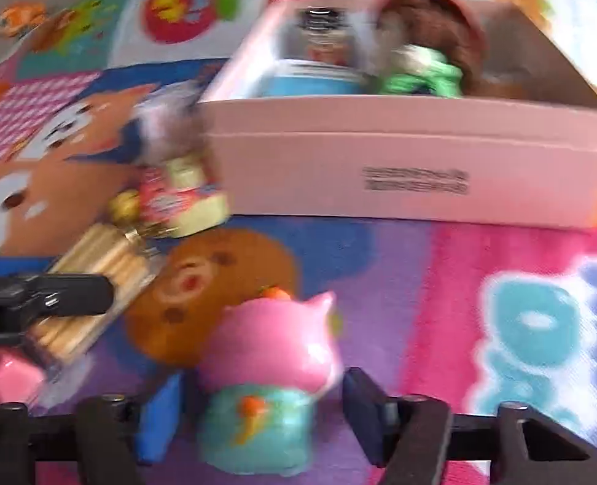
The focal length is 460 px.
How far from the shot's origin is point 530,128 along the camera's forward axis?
18.3 cm

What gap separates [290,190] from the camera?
0.759 ft

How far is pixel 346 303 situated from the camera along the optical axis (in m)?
0.20

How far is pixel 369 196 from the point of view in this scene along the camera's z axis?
0.741ft

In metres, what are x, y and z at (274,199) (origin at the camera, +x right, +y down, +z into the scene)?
(-0.012, -0.022, 0.238)

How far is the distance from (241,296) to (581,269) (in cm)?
16.7

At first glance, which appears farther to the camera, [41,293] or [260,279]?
[260,279]

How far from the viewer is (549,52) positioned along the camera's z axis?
24.2 cm

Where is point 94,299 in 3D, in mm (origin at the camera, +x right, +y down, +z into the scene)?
(-88, 24, 183)

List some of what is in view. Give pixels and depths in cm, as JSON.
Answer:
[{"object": "pink pig figurine", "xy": [273, 388], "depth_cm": 12.6}]

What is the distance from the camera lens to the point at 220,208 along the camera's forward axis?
0.796ft

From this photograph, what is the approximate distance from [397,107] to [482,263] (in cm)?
8.2

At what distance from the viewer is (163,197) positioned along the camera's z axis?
23.3cm

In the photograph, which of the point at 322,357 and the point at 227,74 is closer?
the point at 322,357

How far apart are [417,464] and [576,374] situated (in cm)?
13.0

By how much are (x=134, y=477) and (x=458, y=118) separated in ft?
0.60

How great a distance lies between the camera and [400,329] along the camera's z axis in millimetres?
186

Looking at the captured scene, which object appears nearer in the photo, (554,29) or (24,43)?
(554,29)
